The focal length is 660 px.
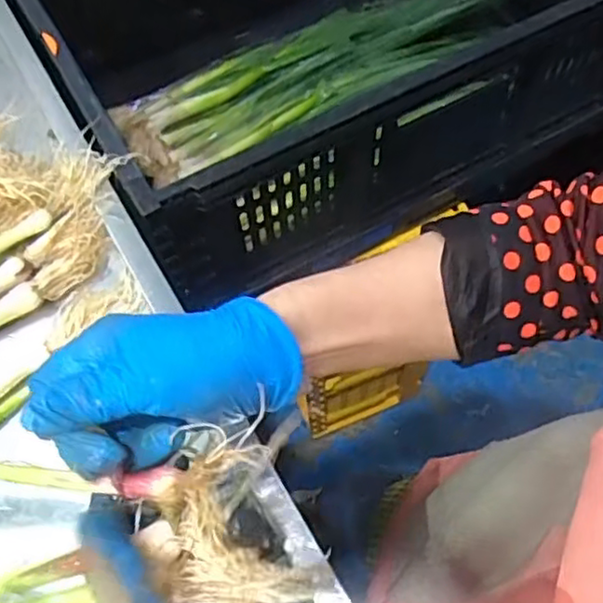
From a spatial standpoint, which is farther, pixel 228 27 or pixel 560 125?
pixel 228 27

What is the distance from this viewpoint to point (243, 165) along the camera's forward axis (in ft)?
1.67

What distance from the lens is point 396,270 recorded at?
0.36 m

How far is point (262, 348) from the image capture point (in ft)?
1.07

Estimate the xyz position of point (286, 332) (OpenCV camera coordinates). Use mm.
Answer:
(-7, 16, 331)

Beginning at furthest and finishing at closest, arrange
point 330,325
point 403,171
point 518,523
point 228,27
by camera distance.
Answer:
1. point 228,27
2. point 403,171
3. point 518,523
4. point 330,325

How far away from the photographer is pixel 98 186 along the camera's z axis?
1.683 feet

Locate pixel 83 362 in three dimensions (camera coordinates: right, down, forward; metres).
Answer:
(-0.103, 0.029, 0.323)

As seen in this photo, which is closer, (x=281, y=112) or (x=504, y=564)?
(x=504, y=564)

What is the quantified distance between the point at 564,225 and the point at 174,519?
257mm

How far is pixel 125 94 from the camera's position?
83.1 cm

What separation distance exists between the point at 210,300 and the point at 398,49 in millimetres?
370

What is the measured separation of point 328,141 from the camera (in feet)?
1.74

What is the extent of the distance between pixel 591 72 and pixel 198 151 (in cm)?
44.0

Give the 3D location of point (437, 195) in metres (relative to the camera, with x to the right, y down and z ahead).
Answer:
(0.151, -0.115, 0.720)

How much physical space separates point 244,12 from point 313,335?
63.7 centimetres

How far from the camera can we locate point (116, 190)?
51.0 cm

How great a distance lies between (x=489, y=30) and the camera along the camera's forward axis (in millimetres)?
805

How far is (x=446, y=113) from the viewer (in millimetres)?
623

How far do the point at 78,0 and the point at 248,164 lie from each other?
38.8 cm

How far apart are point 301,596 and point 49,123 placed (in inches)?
17.06

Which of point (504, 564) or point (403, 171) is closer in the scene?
point (504, 564)

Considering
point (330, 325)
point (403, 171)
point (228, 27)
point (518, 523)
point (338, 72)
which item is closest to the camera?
point (330, 325)
